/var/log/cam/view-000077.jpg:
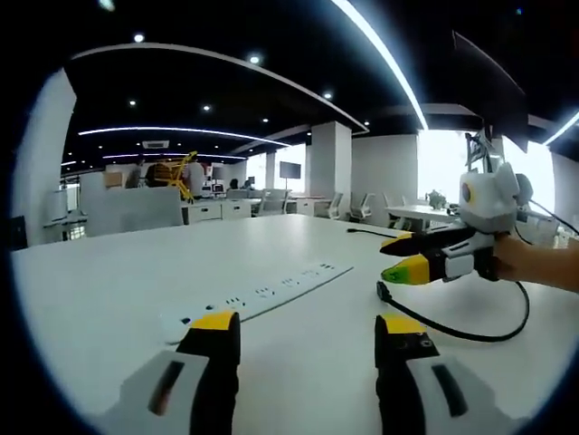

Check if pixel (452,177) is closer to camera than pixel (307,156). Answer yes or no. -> Yes.
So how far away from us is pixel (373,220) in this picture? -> About 4.7 meters.
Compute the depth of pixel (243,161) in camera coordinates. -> About 6.1 meters.
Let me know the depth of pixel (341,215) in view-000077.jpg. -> About 4.2 meters.
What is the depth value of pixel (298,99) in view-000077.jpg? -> About 3.2 meters.
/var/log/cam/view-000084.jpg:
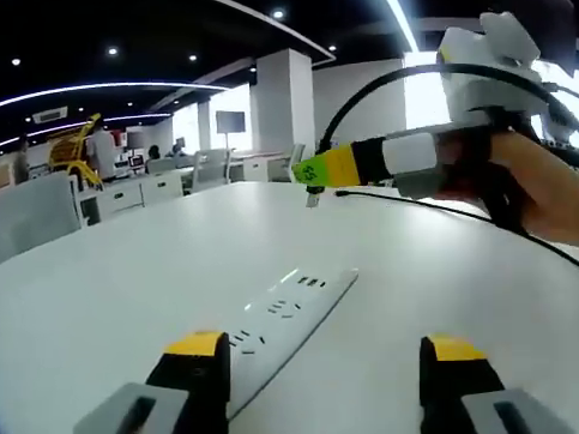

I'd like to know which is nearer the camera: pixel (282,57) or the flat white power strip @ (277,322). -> The flat white power strip @ (277,322).
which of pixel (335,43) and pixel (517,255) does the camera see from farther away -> Pixel (335,43).
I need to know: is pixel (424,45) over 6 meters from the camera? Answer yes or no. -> No.
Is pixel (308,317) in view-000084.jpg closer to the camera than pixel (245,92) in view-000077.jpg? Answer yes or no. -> Yes.
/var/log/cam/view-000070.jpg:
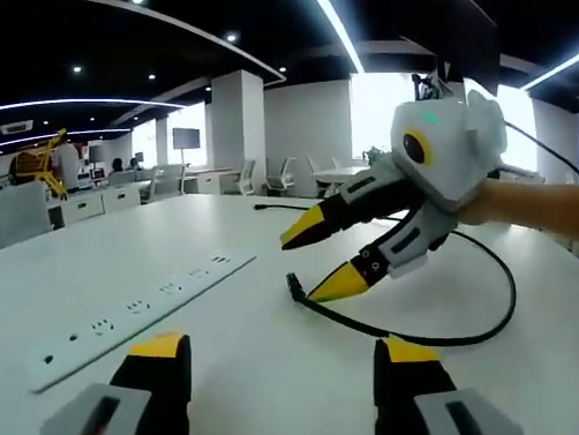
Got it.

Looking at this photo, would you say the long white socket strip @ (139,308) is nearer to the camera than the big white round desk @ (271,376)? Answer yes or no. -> No.
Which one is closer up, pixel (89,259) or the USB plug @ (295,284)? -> The USB plug @ (295,284).
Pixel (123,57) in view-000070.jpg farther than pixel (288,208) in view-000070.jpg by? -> About 1.8 meters.
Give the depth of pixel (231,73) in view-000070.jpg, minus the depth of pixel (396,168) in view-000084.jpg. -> 3.4 meters.
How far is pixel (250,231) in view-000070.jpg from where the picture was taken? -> About 0.4 meters.
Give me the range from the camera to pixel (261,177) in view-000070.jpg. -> About 4.3 meters.
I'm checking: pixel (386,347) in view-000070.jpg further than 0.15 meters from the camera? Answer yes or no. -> No.
